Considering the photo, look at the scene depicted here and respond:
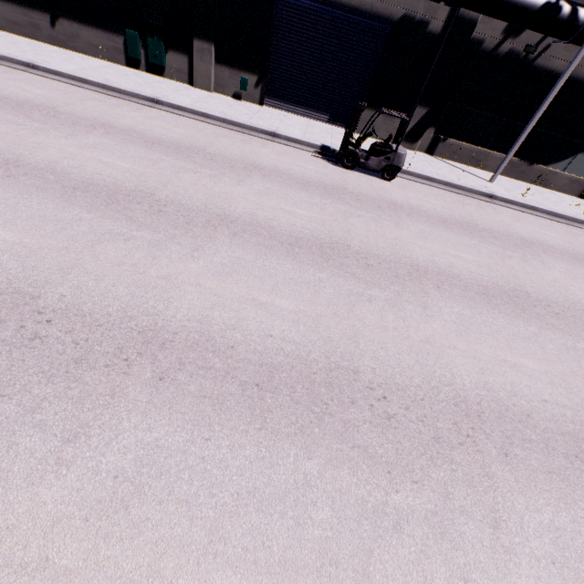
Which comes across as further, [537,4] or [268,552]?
[537,4]

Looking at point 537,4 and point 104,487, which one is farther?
point 537,4

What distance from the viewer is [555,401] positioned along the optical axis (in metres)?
5.20

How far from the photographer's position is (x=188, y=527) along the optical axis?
113 inches

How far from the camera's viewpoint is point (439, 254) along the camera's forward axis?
8289 mm

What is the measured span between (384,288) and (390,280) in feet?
1.33

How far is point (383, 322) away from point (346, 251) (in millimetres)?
2299

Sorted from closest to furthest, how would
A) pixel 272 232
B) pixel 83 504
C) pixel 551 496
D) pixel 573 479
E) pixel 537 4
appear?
pixel 83 504, pixel 551 496, pixel 573 479, pixel 272 232, pixel 537 4

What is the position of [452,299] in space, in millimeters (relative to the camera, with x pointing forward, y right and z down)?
(6785, 3721, 180)

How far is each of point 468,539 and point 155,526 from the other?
11.3 ft

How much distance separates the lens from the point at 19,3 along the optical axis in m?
13.6

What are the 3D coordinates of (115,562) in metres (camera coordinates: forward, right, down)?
(2.60, -1.57, 2.41)

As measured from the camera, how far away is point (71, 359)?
3818mm

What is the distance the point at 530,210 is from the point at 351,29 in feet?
37.6

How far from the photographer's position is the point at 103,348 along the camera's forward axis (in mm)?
4023

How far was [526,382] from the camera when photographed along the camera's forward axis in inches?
212

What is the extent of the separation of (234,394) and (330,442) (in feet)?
4.65

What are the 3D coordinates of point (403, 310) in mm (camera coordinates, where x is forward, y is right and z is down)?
(6090, 2331, 390)

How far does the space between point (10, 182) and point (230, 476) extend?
7.53 m

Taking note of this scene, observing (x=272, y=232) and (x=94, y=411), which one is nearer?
(x=94, y=411)

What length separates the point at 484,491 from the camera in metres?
3.79

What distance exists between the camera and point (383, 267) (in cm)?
711

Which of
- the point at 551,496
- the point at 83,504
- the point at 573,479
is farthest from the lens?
the point at 573,479
